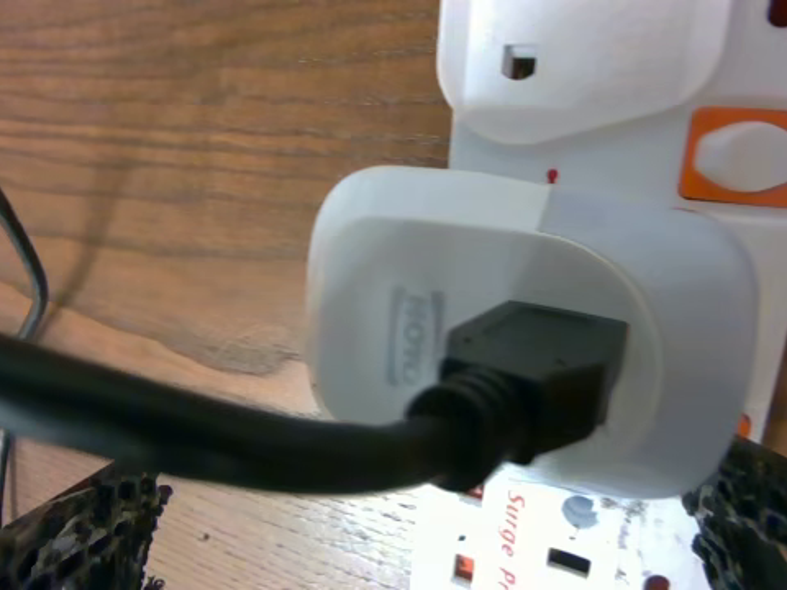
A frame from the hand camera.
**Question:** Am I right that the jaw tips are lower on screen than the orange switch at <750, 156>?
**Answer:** yes

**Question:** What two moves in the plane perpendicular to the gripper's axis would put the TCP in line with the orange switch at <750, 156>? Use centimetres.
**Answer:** right 5.8 centimetres / up 5.5 centimetres

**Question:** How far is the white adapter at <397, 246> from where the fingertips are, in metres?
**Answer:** approximately 0.044 metres

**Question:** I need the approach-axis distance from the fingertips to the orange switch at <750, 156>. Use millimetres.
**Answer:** approximately 18 millimetres

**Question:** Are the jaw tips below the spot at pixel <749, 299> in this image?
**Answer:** yes

